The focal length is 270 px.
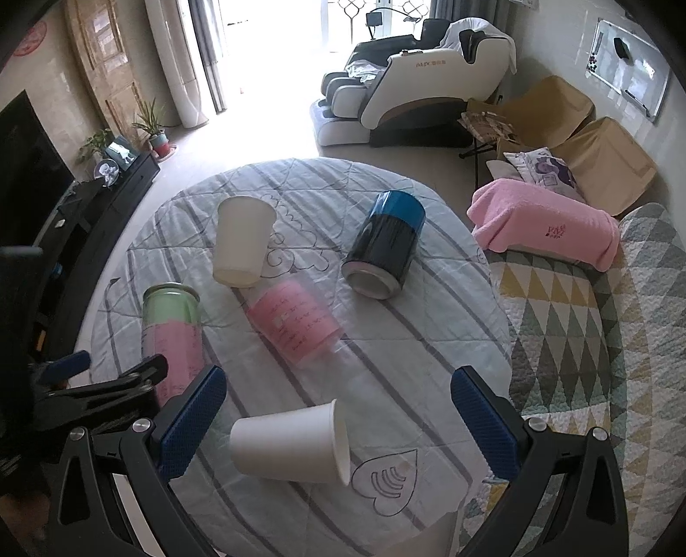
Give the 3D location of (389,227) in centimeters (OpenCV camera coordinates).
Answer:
(4.6, -5.1, 26.6)

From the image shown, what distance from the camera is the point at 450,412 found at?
0.222m

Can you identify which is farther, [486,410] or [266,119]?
[266,119]

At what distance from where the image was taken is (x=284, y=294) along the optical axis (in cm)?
22.6

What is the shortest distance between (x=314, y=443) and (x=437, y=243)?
26.9 centimetres

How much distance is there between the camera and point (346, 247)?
1.061 ft

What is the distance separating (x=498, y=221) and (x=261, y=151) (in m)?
1.560

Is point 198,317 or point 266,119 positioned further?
point 266,119

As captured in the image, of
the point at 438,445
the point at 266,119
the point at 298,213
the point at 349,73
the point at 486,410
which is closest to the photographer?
the point at 486,410

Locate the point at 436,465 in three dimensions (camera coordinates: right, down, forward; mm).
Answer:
(88, 173, 196)

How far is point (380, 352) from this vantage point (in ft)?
0.839

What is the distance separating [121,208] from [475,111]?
2325 millimetres

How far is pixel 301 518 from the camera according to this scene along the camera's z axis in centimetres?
16.9

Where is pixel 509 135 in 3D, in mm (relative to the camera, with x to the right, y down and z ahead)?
(987, -861, 1204)

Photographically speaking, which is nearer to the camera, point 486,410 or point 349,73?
point 486,410

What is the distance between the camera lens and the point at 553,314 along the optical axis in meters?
0.631

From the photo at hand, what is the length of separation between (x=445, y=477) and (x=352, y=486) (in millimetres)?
89

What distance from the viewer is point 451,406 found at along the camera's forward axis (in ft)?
0.739

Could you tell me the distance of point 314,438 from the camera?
0.159m

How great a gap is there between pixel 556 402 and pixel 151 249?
975 millimetres

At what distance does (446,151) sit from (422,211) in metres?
1.735

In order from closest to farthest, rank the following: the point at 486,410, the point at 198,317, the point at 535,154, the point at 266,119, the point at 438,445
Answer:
the point at 486,410 < the point at 438,445 < the point at 198,317 < the point at 535,154 < the point at 266,119

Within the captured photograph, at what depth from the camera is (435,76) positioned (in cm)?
115.2
